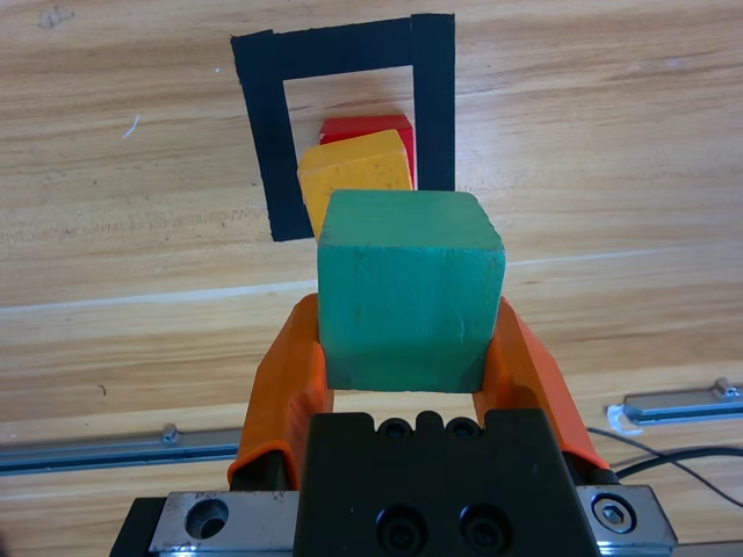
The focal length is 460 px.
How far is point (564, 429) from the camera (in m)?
0.085
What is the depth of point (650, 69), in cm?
21.7
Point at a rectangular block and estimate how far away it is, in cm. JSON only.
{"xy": [358, 164], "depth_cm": 15.9}
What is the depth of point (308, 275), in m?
0.269
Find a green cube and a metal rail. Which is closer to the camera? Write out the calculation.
Green cube: at (409, 290), depth ≈ 10.0 cm
Metal rail: at (93, 454), depth ≈ 31.9 cm
Depths: 10.0 < 31.9
Closer: green cube
